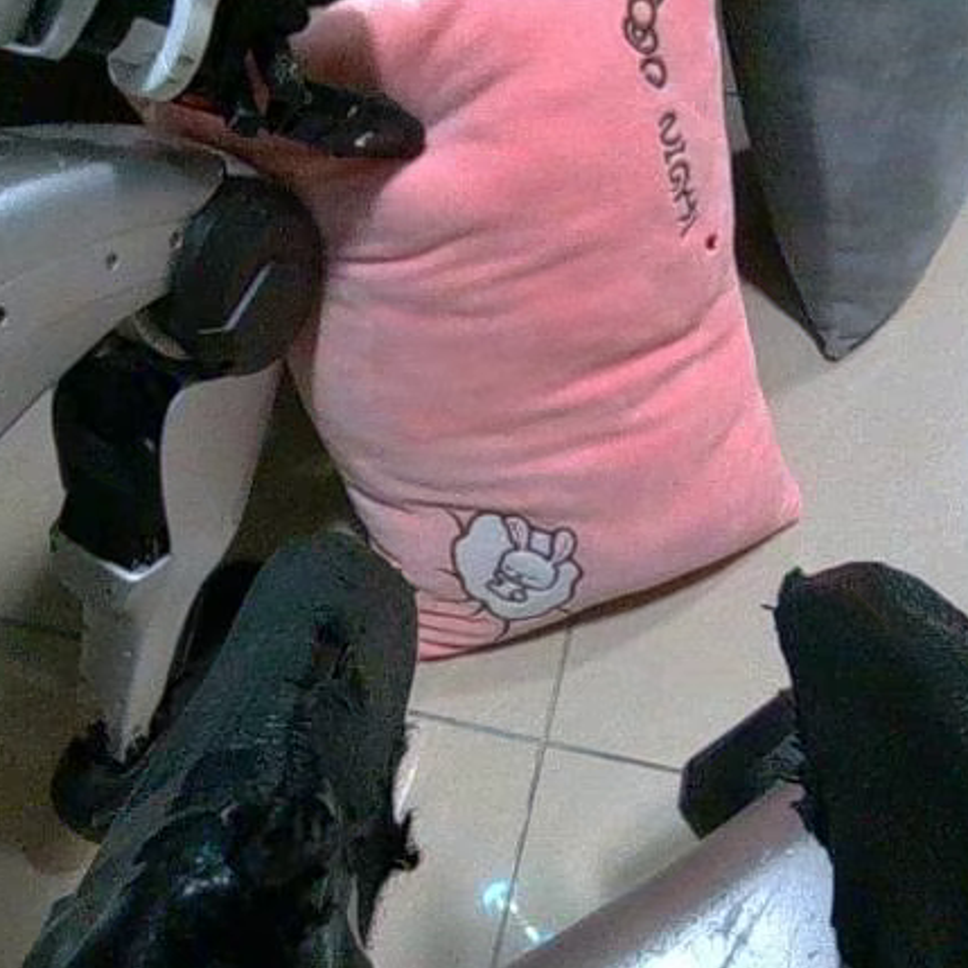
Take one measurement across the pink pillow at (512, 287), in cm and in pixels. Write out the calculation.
True size ~ 24.3 cm
Opposite edges: (303, 390), (729, 182)
Apparent size = sqrt((729 - 303)**2 + (390 - 182)**2) = 474 px
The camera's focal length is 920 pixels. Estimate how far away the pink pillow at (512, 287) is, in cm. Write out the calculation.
Distance = focal length * true size / apparent size = 920 * 24.3 / 474 = 47.2 cm
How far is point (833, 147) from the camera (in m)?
0.53
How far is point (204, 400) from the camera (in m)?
0.44
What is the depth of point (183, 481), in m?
0.46
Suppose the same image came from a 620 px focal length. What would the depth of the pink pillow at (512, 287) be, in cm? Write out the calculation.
Distance = focal length * true size / apparent size = 620 * 24.3 / 474 = 31.8 cm
